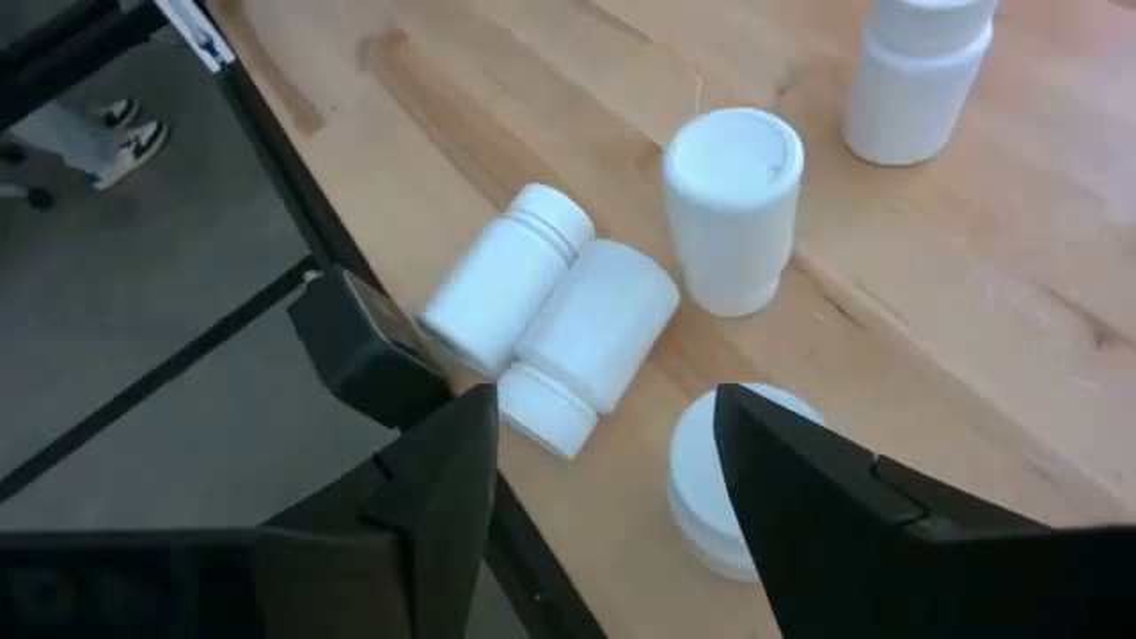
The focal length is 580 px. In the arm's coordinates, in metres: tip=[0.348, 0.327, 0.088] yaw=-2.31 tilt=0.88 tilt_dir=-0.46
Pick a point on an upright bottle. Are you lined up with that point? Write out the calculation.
Upright bottle: pixel (698, 469)
Going straight down, the gripper lands at: (670, 485)
Offset right in the picture: about 0.009 m
Offset up in the picture: about 0.002 m
Picture right, in the arm's axes = (cos(yaw), sin(yaw)) = (cos(-2.31), sin(-2.31)) = (-0.674, -0.739)
Picture up, in the arm's axes = (-sin(yaw), cos(yaw)) = (0.739, -0.674)
Move = offset right * picture right + offset up * picture up = 0.009 * (-0.674, -0.739) + 0.002 * (0.739, -0.674) = (-0.005, -0.008) m
New position = tip + move = (0.348, 0.327) + (-0.005, -0.008) = (0.343, 0.319) m
Distance to move = sqrt((-0.005)^2 + (-0.008)^2) = 0.009 m
Lined up (within 0.02 m)? 0.009 < 0.02, so yes
